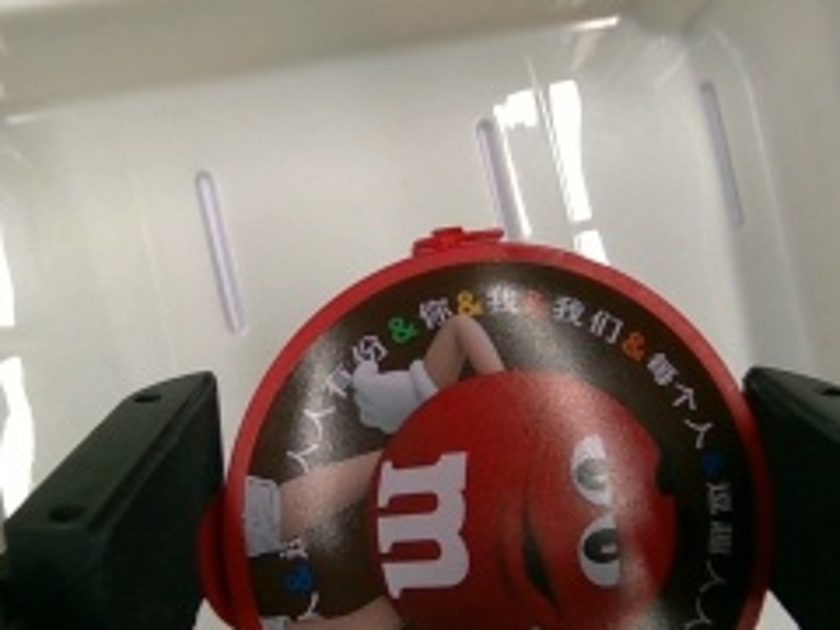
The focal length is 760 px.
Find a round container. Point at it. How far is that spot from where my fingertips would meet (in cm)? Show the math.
Where the fingertips would meet: at (475, 408), depth ≈ 11.2 cm
Round container: at (491, 512), depth ≈ 8.2 cm
Forward = object depth − fingertip depth = 8.2 − 11.2 = -3.0 cm
Right of the fingertips ≈ -0.1 cm
Down from the fingertips ≈ 1.0 cm
Total distance = √(forward² + right² + down²) = √((-3.0)² + (-0.1)² + 1.0²) = 3.2 cm
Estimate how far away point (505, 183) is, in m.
0.175
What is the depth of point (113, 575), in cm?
6.6
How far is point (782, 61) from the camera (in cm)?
16.8
